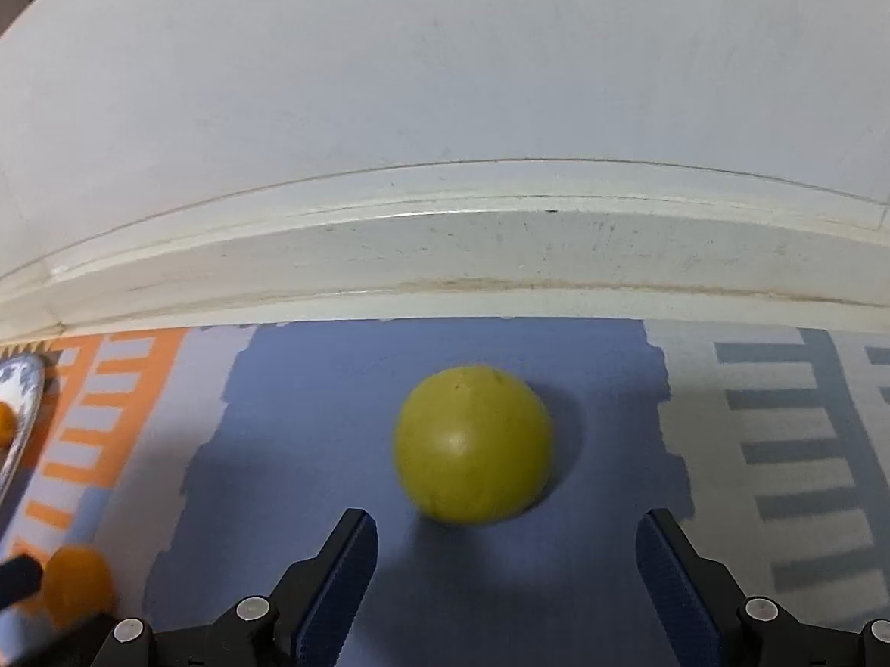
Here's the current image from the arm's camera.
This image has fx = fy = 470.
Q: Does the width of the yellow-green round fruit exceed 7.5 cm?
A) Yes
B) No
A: B)
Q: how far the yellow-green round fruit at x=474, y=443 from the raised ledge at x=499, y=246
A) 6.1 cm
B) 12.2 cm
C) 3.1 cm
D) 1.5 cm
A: B)
